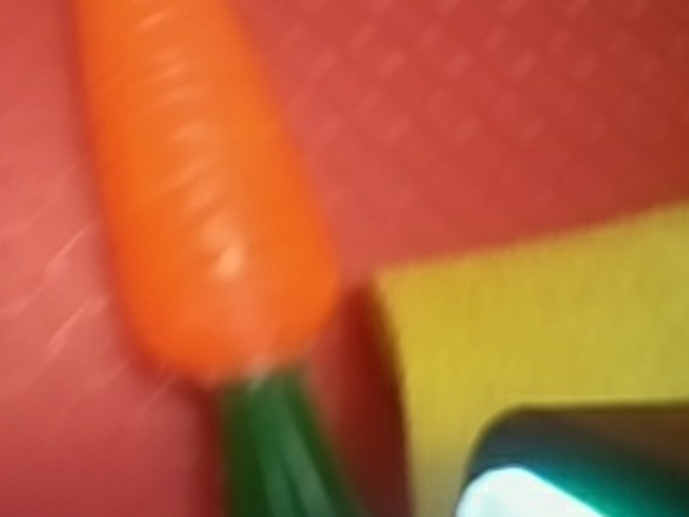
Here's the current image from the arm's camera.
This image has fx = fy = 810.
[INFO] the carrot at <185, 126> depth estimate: 4.1 inches
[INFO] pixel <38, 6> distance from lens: 4.8 inches
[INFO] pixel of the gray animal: gray animal not found
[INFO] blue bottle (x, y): not in the image
